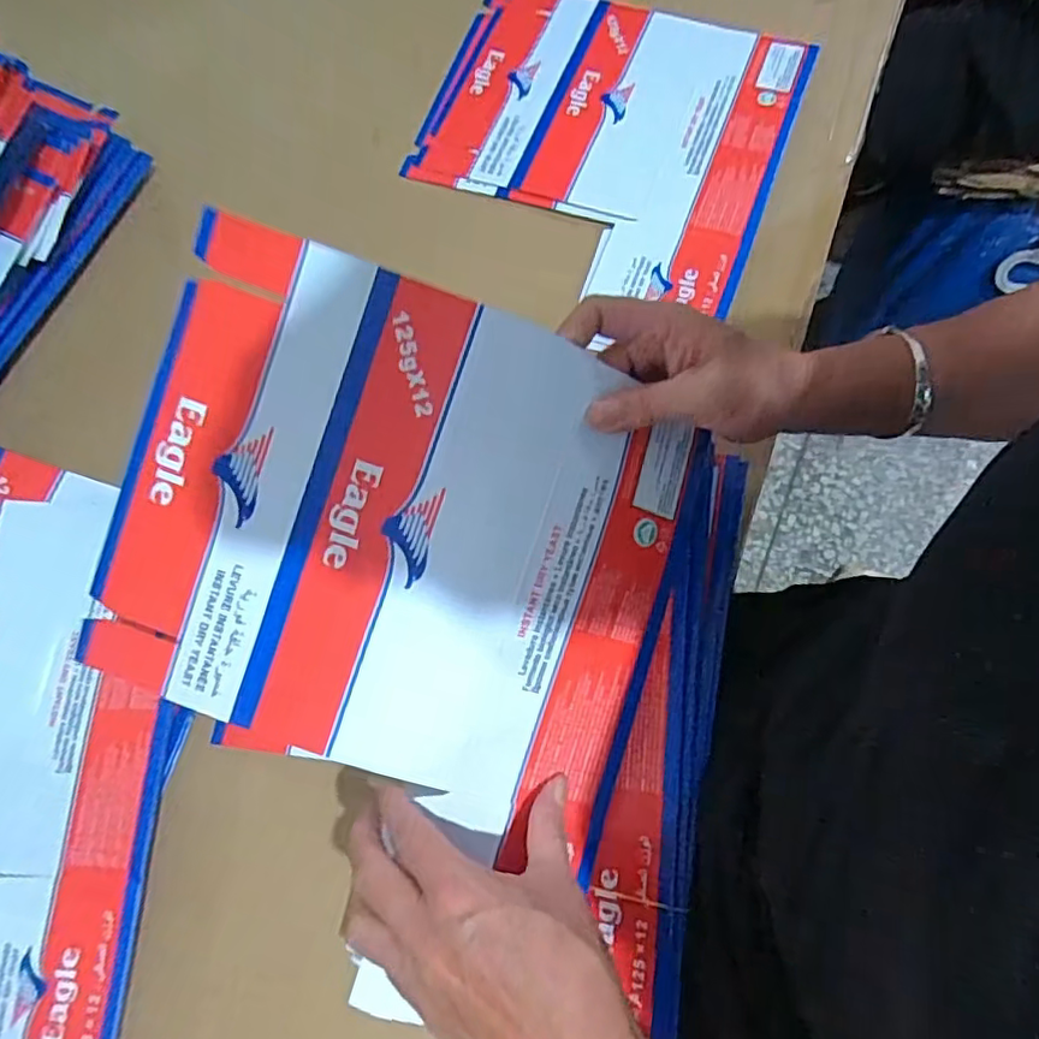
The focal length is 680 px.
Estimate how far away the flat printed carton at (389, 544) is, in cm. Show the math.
Opposite edges: (132, 454), (659, 622)
True span ≈ 28.2 cm
Span in pixels = sqrt((659 - 132)^2 + (622 - 454)^2) = 553 px
Distance = focal length * true span / span in pixels = 680 * 28.2 / 553 = 34.7 cm
